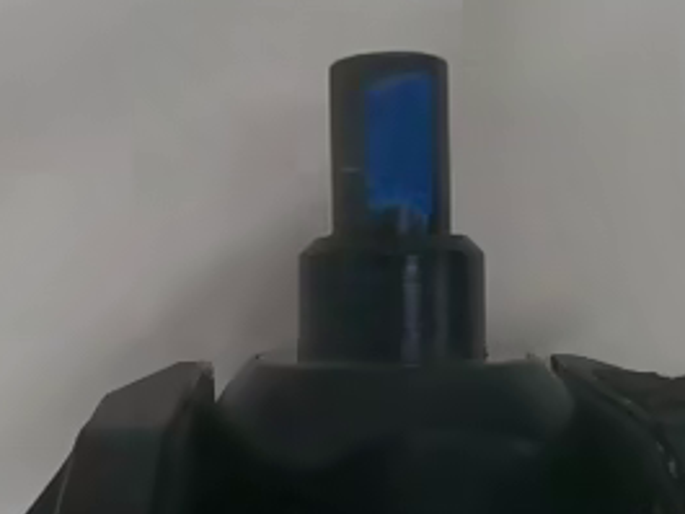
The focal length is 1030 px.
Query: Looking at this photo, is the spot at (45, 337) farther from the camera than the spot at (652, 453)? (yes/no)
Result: Yes
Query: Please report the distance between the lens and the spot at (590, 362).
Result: Roughly 9.5cm
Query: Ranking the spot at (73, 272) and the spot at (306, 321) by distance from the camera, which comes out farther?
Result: The spot at (73, 272)
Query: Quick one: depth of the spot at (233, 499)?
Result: Roughly 8.1cm
